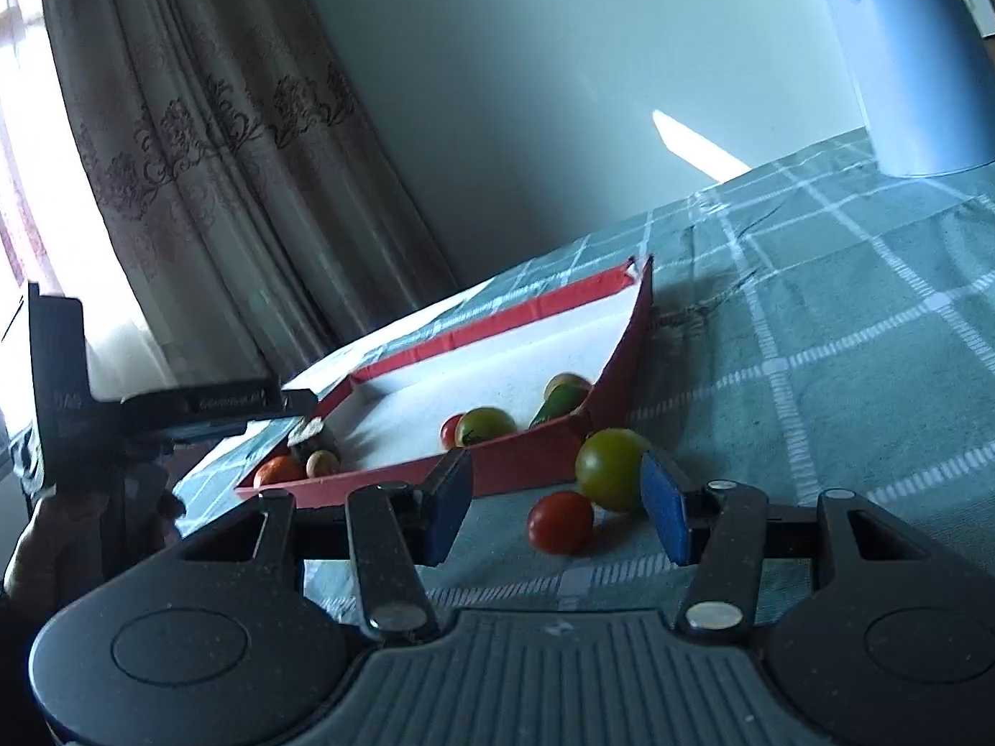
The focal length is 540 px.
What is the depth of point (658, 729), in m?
0.04
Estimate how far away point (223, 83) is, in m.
1.02
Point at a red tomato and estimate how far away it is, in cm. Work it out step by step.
Position in the image: (561, 522)
Edge pixels: (527, 523), (593, 523)
Size in the image = 593 − 527 = 66 px
True size ≈ 2.6 cm
Distance = focal length × true size ÷ size in the image = 540 × 2.6 ÷ 66 = 21.3 cm
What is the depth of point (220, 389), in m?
0.22
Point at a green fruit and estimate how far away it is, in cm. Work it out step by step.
Position in the image: (608, 460)
Edge pixels: (604, 508), (617, 428)
Size in the image = √((617 − 604)² + (508 − 428)²) = 81 px
True size ≈ 3.2 cm
Distance = focal length × true size ÷ size in the image = 540 × 3.2 ÷ 81 = 21.3 cm
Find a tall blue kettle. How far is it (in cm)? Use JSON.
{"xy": [932, 103], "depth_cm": 32.7}
